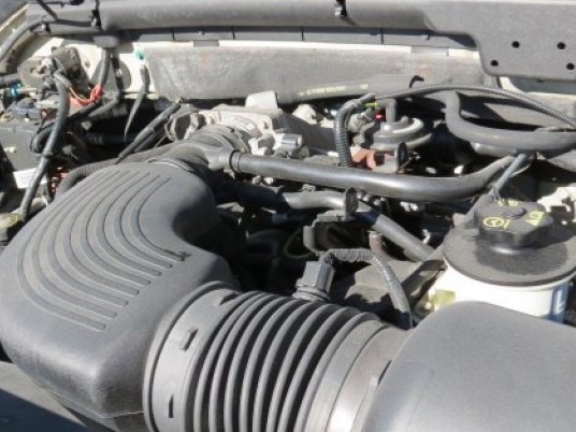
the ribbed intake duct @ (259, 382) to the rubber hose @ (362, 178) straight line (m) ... 0.290
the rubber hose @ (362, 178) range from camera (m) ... 1.003
